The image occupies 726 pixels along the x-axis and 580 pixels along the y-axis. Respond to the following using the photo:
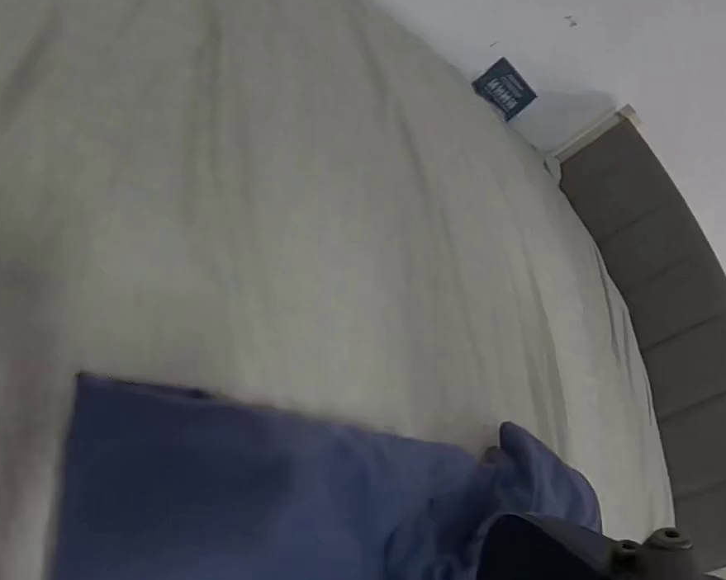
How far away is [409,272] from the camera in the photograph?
375 millimetres

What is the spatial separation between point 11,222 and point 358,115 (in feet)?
1.168

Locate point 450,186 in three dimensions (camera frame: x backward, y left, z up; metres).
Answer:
(-0.546, -0.106, 0.119)

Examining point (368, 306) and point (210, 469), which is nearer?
point (210, 469)

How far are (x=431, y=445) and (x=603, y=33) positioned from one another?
1309 mm

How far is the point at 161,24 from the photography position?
28.1 cm

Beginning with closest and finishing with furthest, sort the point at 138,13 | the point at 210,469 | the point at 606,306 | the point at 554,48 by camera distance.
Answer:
the point at 210,469
the point at 138,13
the point at 606,306
the point at 554,48

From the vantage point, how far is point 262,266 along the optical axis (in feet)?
0.825

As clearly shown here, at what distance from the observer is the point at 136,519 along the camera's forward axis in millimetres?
143

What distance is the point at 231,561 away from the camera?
0.533 feet

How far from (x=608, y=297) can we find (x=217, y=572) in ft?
3.348

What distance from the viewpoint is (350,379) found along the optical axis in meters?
0.269

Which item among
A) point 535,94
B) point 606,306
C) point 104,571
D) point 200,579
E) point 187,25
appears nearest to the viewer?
point 104,571

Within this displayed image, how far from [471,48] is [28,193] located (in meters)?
1.217

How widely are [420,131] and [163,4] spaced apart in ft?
1.143

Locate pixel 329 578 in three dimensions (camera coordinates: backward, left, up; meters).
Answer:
(-0.194, 0.008, -0.133)

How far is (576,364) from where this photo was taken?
2.151 feet

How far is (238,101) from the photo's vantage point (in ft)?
0.998

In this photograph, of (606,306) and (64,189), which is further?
(606,306)

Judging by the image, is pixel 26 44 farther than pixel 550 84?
No

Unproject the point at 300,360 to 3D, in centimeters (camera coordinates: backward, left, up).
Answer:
(-24.4, 3.2, -3.7)

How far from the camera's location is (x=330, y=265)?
0.986 ft

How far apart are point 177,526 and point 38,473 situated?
57 millimetres
